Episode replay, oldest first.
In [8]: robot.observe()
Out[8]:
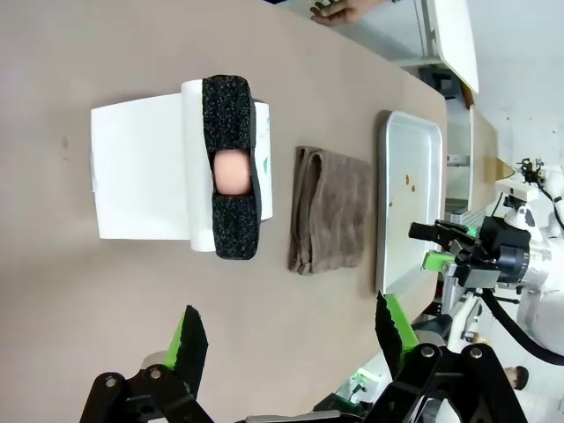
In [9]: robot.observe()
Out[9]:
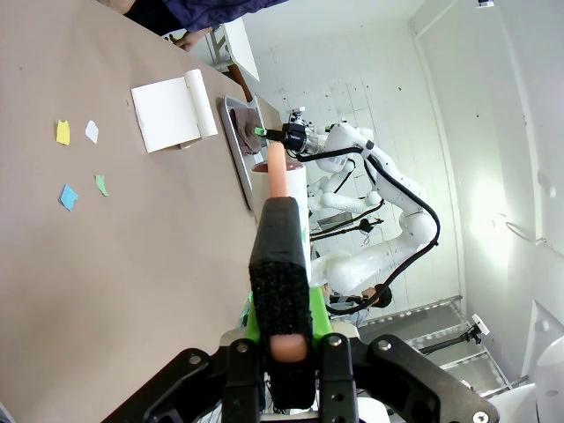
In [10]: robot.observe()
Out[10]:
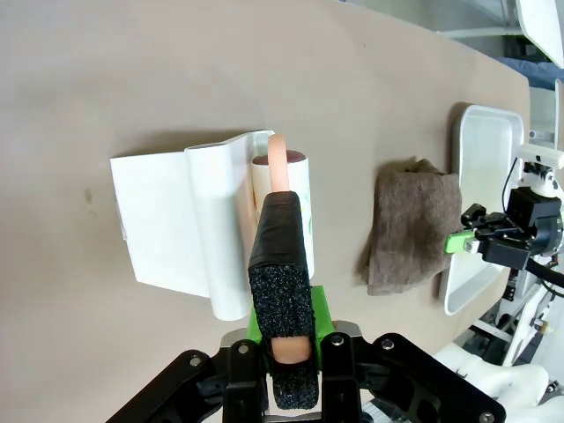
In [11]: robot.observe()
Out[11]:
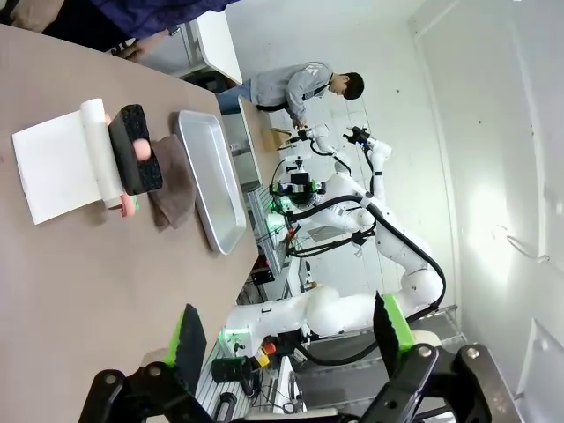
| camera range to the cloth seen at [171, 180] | 592 millimeters |
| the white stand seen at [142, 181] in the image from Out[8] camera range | 211 millimeters |
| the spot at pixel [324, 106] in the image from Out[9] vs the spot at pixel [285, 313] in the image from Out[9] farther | the spot at pixel [324, 106] in the image from Out[9] |
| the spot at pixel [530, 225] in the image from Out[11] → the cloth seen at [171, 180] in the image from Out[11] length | 2551 millimeters |
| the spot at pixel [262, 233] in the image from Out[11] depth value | 2265 millimeters |
